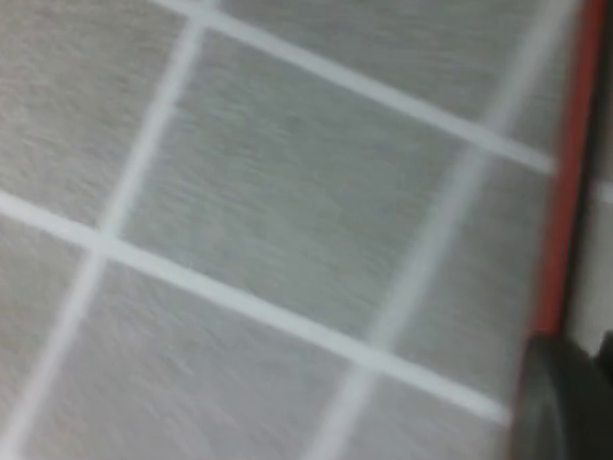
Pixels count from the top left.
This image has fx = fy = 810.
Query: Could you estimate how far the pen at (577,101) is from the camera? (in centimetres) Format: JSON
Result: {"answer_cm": 13.0}
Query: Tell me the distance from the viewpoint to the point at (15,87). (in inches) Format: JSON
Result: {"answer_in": 5.1}
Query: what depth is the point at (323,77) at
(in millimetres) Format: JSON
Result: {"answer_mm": 129}
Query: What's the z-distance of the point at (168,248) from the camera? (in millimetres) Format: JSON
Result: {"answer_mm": 134}
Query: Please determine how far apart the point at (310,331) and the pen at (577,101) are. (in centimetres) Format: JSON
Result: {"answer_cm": 5.7}
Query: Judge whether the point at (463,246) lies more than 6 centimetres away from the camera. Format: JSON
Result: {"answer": true}
